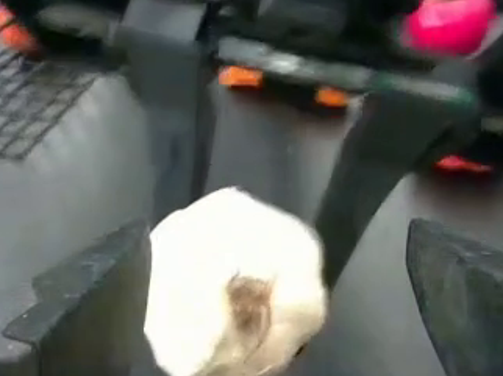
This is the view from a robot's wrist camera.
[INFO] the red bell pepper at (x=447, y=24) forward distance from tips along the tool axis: 34.6cm
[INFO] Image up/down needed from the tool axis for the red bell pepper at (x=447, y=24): up
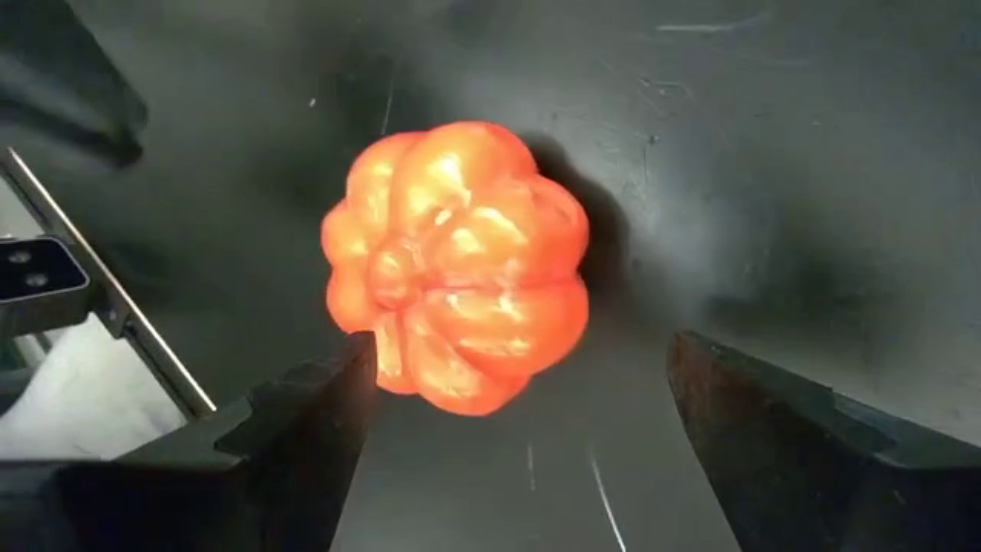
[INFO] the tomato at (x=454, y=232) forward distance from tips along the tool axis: 3.1cm
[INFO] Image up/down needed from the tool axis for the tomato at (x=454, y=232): up
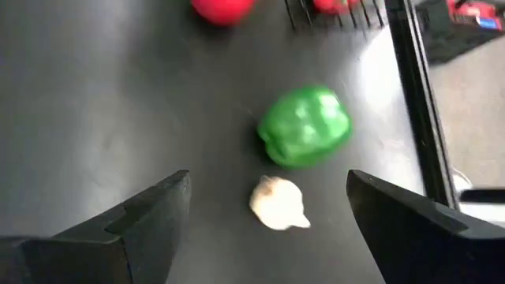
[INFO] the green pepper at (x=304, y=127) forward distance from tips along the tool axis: 11.7cm
